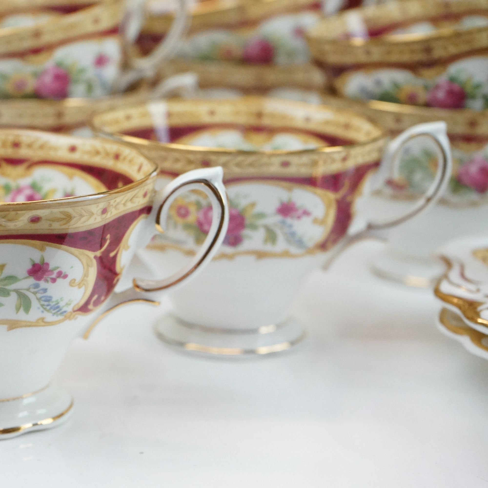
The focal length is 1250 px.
Before I go further, how long is the curved cup handle seen at column 159, row 224, in mm?
In real life, the curved cup handle seen at column 159, row 224 is about 58 mm long.
I'd like the distance from the camera to the curved cup handle seen at column 159, row 224. Answer in mm.
In this image, the depth of the curved cup handle seen at column 159, row 224 is roughly 337 mm.
